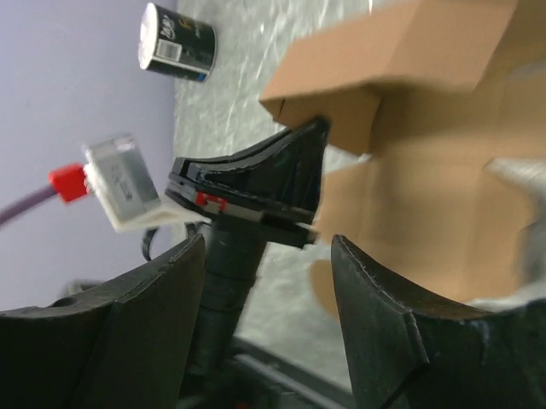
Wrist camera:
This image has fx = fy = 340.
[request] Identify whether the cardboard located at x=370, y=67 is left or right of the gripper in the image.
A. left
B. right
[reply] B
[request] Along the gripper's forward direction, how far do the fingertips have left to the cardboard?
A. 6 in
B. 3 in
[reply] B
